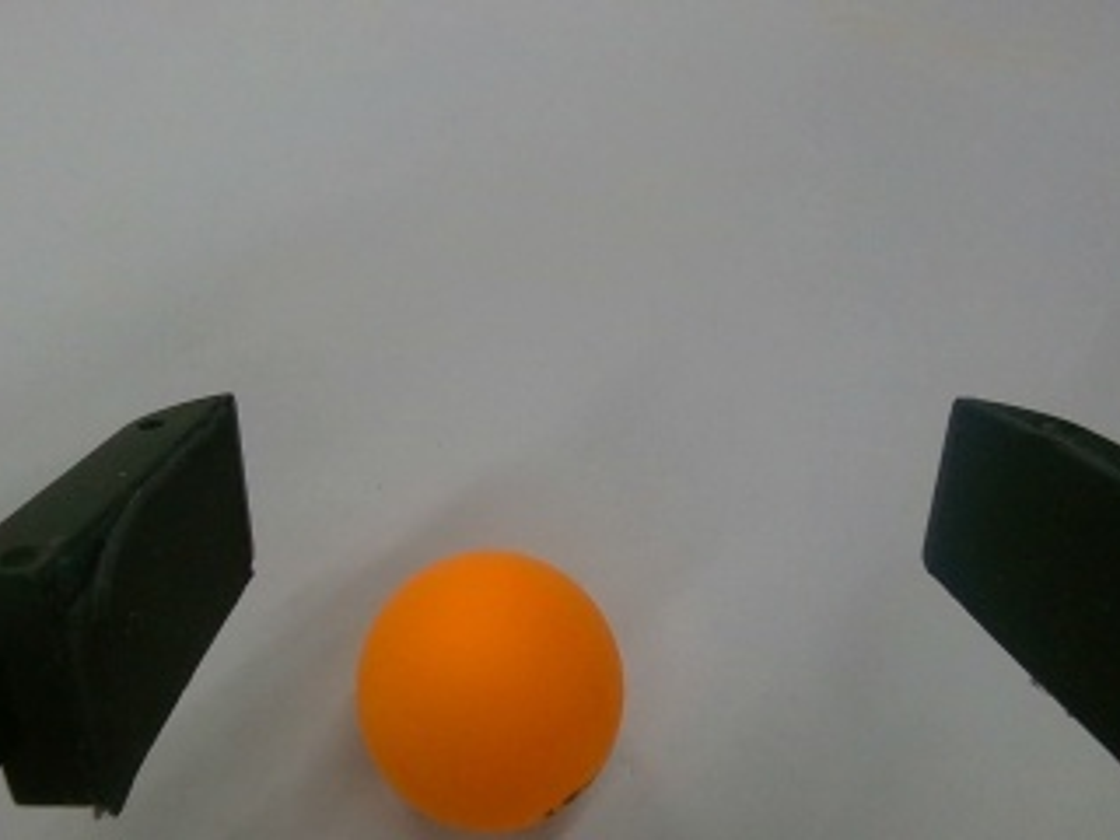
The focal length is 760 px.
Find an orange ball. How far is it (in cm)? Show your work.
Position in the image: (491, 691)
Edges: (358, 691), (624, 691)
Size in the image = 624 - 358 = 266 px
True size ~ 3.8 cm
Distance = focal length * true size / size in the image = 760 * 3.8 / 266 = 10.9 cm
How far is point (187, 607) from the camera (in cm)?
8.1
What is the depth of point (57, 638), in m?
0.061
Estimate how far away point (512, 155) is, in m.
0.210
